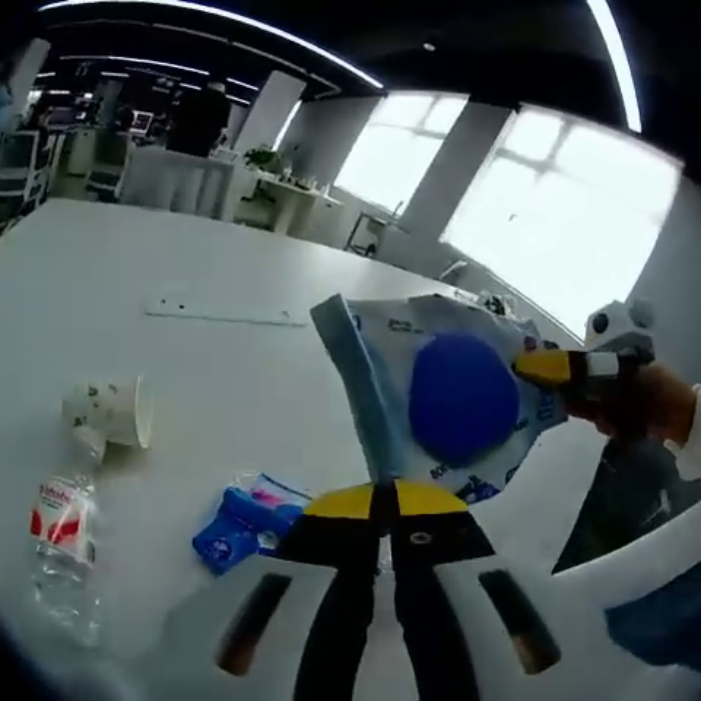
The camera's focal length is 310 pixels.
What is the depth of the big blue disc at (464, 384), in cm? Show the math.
True span: about 9.4 cm
Endpoints: (464, 333), (464, 465)
Span in the image = 465 - 333 = 132 px
Distance = focal length * true span / span in the image = 310 * 9.4 / 132 = 22.1 cm
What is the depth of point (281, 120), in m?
4.301
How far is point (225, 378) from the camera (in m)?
0.349
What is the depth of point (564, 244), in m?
2.040
